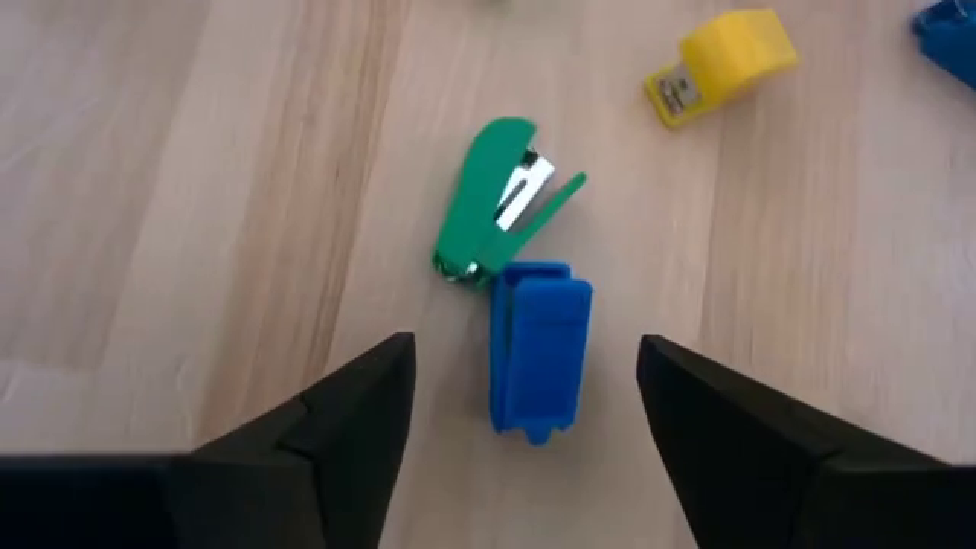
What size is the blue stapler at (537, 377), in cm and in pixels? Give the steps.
Real size ~ 4.2 cm
Edge pixels: (534, 444), (543, 263)
Size in pixels = sqrt((543 - 534)**2 + (444 - 263)**2) = 181 px
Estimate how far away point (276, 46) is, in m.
0.122
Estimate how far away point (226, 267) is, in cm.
11.4
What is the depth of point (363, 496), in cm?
7.6
